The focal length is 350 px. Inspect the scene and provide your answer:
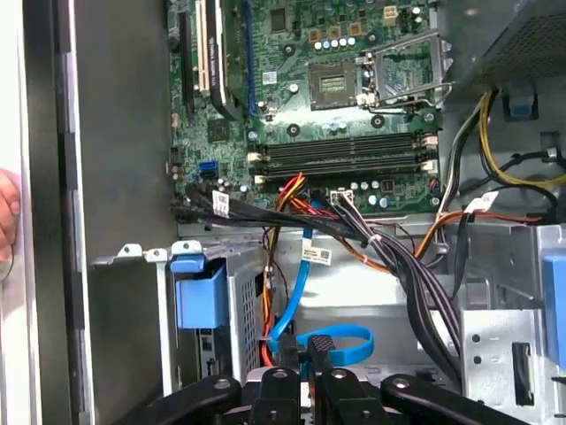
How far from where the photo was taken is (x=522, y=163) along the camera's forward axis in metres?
0.29

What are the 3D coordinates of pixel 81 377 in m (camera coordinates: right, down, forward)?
(-0.109, 0.088, 0.189)

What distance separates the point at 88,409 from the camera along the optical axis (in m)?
0.19

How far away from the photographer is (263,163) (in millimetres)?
319

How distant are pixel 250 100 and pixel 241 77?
23mm

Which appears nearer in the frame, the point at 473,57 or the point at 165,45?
the point at 473,57

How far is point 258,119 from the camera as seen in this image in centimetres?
32.7

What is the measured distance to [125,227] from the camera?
0.25 metres

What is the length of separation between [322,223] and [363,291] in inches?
4.12

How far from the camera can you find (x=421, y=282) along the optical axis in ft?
0.75

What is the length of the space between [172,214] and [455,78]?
268 millimetres

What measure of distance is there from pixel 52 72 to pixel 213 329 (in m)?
0.16

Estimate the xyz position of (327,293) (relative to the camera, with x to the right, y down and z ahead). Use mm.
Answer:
(44, 73, 332)

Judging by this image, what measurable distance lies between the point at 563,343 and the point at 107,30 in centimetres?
31.5

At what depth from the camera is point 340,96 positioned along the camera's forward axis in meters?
0.31

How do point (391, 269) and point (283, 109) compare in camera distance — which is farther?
point (283, 109)

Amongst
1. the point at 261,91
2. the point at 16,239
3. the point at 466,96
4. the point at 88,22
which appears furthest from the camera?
the point at 16,239

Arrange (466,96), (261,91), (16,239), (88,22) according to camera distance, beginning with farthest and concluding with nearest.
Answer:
(16,239)
(261,91)
(466,96)
(88,22)

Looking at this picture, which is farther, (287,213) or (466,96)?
(466,96)

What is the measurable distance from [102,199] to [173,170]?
0.12 meters

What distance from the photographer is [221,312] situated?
0.639 ft

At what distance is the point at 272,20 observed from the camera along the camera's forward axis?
1.065ft

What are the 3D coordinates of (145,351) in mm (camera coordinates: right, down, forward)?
(-107, 107, 275)
